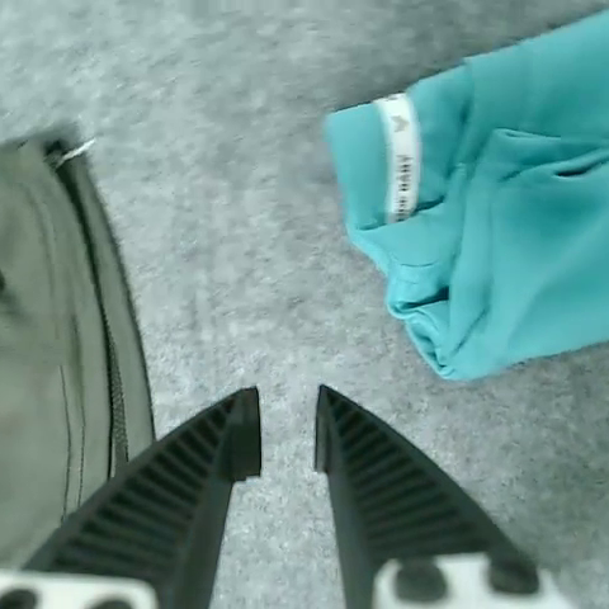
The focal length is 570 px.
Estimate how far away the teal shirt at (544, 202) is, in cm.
20.8
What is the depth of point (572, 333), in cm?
21.5
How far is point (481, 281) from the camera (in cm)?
21.2
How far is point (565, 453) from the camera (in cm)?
24.4
